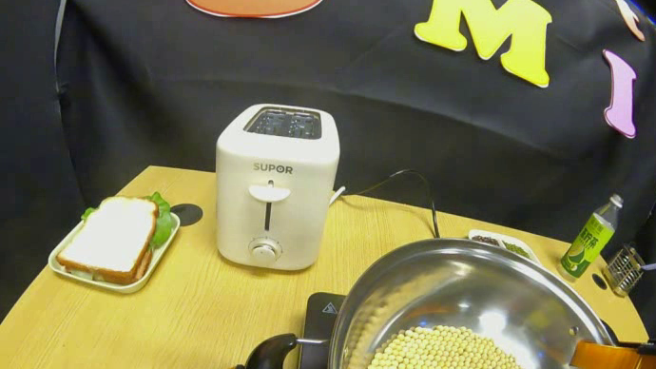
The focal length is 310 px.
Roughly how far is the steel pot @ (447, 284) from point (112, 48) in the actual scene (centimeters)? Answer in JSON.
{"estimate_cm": 68.1}

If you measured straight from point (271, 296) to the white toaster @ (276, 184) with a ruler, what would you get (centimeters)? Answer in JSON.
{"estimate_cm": 12.8}

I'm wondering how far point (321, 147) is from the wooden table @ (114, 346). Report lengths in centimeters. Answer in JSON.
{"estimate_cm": 27.7}

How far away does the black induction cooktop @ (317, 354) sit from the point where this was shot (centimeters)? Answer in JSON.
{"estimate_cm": 18.7}

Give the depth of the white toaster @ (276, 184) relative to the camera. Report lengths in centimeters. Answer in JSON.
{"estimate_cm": 26.4}

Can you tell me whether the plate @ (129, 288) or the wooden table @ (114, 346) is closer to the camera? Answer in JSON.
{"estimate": "wooden table"}

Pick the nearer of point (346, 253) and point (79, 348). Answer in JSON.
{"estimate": "point (79, 348)"}

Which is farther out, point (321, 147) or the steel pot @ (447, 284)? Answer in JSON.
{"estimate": "point (321, 147)"}

